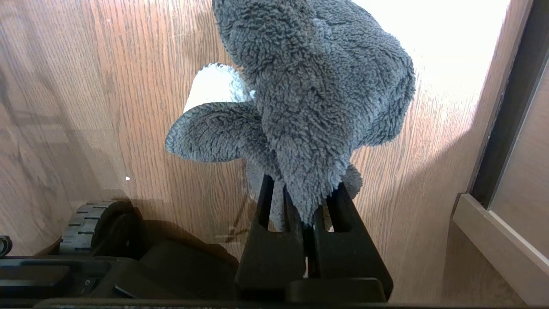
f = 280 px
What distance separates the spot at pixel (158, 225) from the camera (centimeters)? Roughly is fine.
I'd estimate 55cm.
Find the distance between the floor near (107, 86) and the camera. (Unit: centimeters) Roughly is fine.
44cm from the camera.
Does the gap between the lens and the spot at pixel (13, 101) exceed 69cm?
Nope
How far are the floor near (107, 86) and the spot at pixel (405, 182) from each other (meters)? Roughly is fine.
Close to 0.53m.
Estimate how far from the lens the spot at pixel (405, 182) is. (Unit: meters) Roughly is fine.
Roughly 0.49m from the viewpoint.
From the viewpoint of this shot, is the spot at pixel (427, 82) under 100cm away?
Yep
